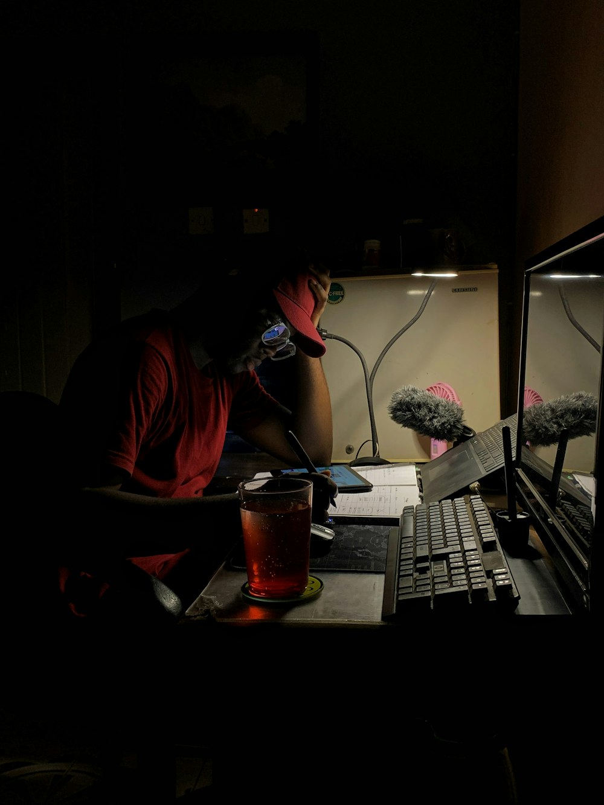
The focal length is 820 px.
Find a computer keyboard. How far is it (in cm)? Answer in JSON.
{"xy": [446, 563], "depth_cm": 106.6}
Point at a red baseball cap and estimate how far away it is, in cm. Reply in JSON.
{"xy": [301, 311], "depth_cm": 162.9}
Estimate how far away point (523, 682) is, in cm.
97.8
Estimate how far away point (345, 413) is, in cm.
220.9
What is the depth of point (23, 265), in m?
2.374
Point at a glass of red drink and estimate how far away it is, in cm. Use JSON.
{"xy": [276, 534], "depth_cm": 106.6}
